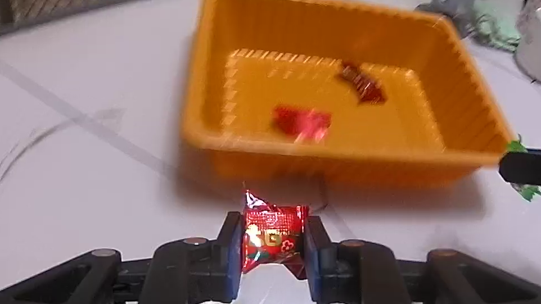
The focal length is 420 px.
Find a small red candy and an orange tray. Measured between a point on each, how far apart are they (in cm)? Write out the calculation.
Small red candy: at (369, 89), depth ≈ 41.7 cm
Orange tray: at (265, 49), depth ≈ 44.5 cm
Gap in the image plane ≈ 11.4 cm
Depth gap = 44.5 − 41.7 = 2.8 cm
Total distance = √(gap in the image plane² + depth gap²) = √(11.4² + 2.8²) = 11.7 cm
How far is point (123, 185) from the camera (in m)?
0.310
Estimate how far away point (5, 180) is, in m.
0.288
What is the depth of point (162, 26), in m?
0.457
